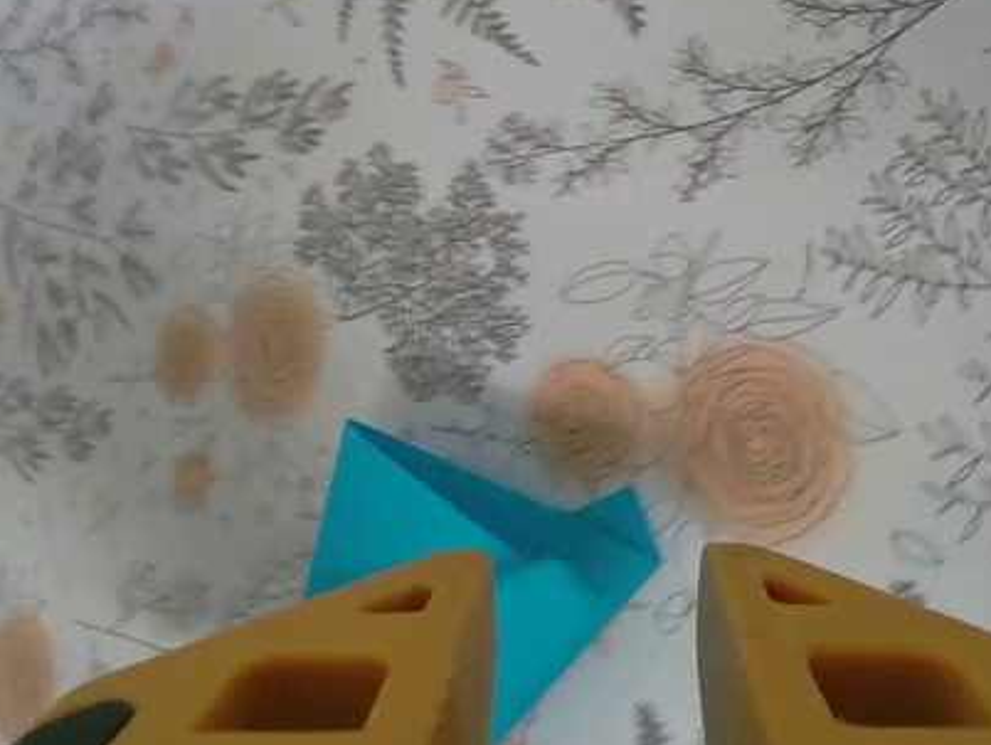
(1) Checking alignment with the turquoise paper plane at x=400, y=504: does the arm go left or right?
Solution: left
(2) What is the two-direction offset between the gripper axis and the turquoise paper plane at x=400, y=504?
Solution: left: 4.1 cm and down: 7.0 cm
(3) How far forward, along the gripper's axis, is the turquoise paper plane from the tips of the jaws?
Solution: 9.2 cm
